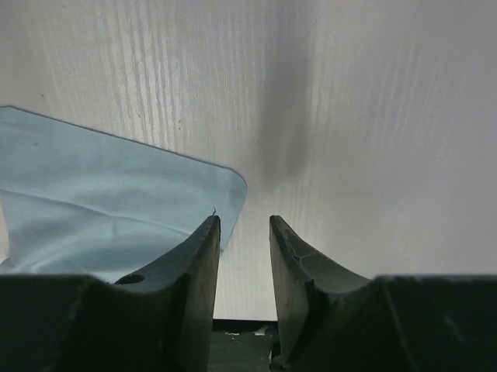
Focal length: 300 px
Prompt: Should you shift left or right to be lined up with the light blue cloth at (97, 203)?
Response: I'd say left.

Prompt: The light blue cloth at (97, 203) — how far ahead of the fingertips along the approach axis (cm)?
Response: I'd say 2.1cm.

